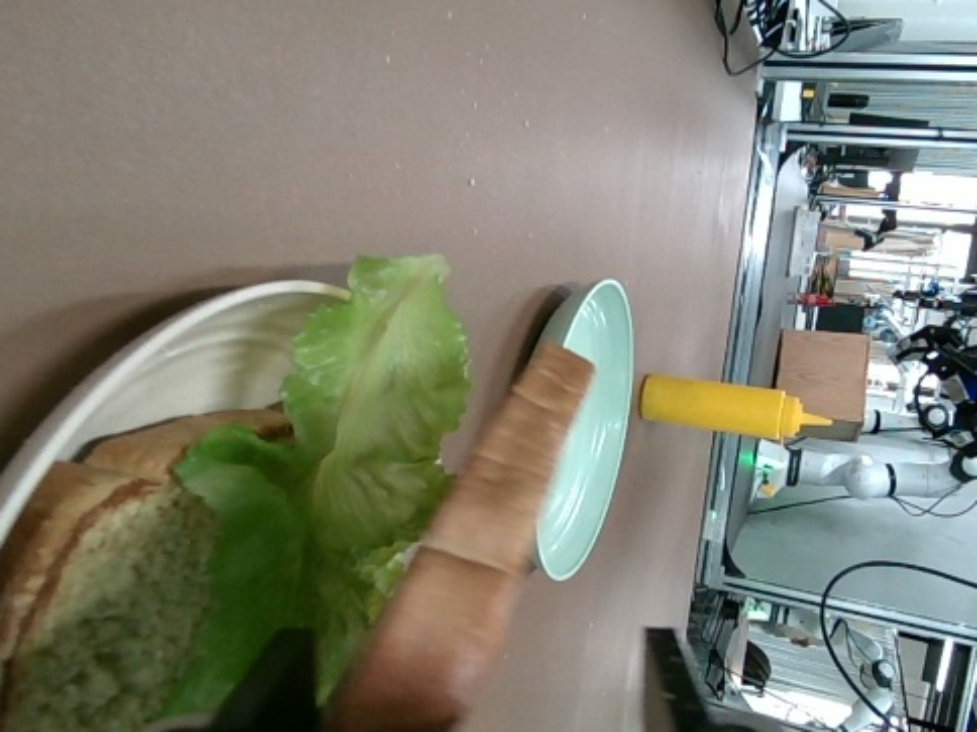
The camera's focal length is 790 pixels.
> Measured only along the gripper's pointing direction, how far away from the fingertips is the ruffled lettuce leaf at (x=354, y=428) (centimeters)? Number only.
5.9
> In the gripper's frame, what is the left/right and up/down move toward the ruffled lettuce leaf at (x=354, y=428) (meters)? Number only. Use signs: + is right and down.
[-0.039, -0.040]
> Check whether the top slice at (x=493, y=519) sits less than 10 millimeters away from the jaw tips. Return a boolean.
false
